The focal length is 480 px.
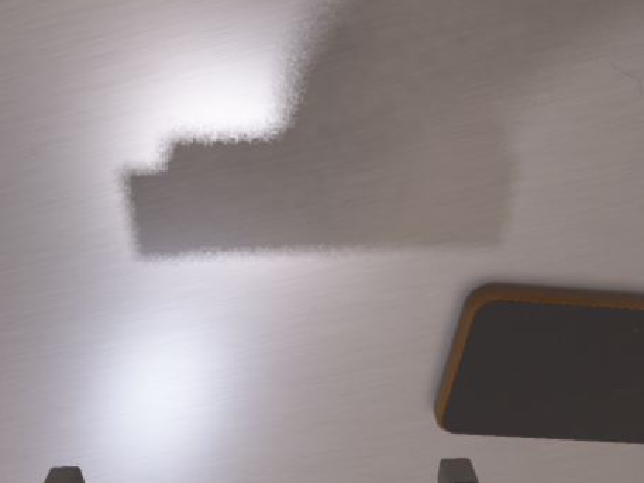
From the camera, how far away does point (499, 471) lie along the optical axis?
25.4 cm

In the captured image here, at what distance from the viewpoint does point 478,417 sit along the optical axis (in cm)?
22.5

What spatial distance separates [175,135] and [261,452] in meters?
0.16

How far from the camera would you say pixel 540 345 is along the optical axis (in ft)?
0.68

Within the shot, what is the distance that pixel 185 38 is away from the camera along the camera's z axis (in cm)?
15.3

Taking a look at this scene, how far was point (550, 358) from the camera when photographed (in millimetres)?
212

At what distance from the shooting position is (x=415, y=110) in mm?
169

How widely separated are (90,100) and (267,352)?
0.12m

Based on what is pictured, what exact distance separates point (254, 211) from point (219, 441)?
0.399 feet

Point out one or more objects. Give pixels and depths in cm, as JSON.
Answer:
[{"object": "phone", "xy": [596, 369], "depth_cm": 21.7}]

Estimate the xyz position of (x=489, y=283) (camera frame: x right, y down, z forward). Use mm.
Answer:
(69, 17, 203)

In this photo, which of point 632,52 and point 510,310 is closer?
point 632,52

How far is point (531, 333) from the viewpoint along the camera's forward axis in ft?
0.67

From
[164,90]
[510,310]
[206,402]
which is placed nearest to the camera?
[164,90]

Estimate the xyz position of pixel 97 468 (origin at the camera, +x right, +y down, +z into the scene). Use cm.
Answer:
(-11.1, 11.2, 23.4)

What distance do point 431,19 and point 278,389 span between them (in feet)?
0.53

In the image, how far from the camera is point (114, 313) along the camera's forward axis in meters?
0.20

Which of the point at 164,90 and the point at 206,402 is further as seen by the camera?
the point at 206,402
